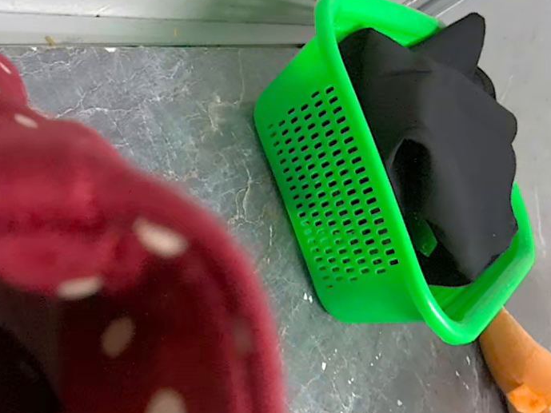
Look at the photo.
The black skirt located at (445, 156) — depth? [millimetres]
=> 437 mm.
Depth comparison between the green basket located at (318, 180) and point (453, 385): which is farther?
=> Point (453, 385).
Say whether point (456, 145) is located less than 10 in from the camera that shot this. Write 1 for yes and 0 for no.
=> 0
